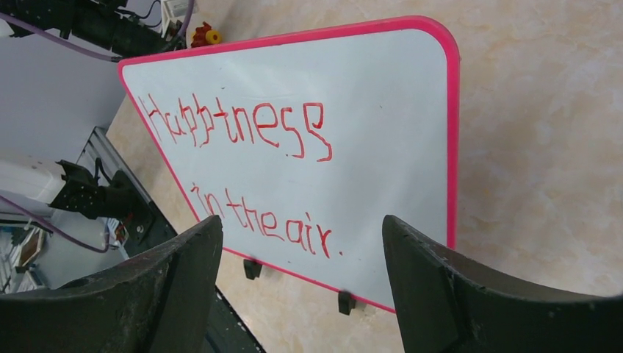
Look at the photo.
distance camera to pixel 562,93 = 12 in
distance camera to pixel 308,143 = 10 in
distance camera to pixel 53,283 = 31 in
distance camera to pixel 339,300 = 14 in
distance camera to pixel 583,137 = 12 in
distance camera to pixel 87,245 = 27 in
